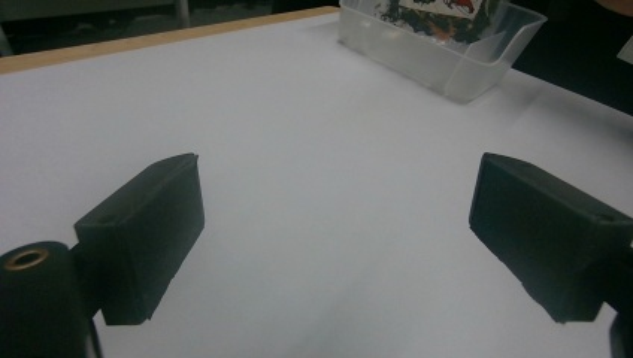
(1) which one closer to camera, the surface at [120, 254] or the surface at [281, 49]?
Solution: the surface at [120, 254]
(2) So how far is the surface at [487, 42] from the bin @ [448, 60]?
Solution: 0.064 metres
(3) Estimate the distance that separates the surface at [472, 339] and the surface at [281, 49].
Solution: 0.377 metres
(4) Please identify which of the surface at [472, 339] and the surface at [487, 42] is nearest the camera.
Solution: the surface at [472, 339]
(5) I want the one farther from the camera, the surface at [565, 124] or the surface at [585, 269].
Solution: the surface at [565, 124]
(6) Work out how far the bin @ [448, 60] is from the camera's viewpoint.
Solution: 0.370 metres
